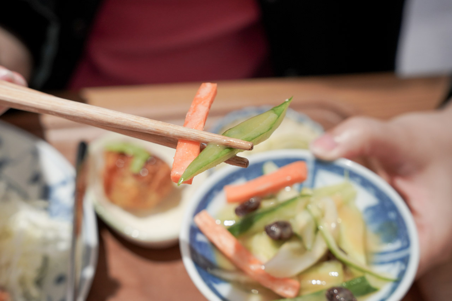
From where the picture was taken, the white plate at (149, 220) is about 27 cm away.
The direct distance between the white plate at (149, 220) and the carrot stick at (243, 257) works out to 11 cm.
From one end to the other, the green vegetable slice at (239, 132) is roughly 5 cm.
